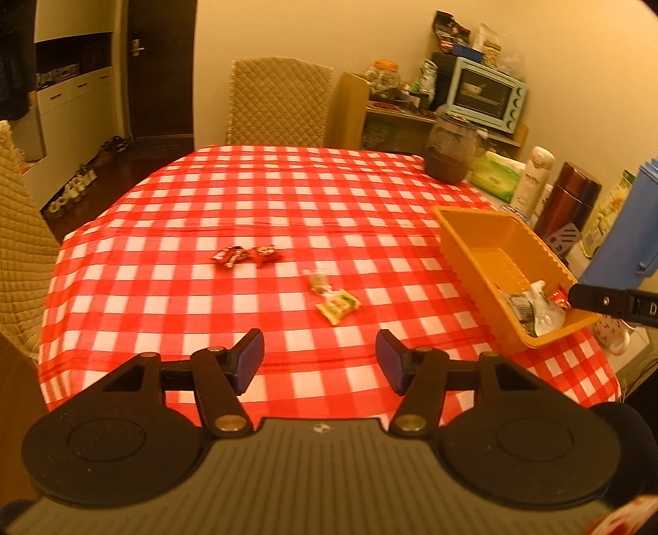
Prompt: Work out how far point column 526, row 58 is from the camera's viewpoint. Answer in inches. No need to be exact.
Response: 42 inches

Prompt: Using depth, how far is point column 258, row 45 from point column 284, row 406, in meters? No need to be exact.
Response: 1.48 meters

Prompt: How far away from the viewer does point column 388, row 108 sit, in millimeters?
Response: 1125 millimeters

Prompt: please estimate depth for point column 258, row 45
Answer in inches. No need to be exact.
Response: 46 inches

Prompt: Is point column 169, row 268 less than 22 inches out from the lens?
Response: yes

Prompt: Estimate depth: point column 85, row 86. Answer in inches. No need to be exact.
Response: 66 inches

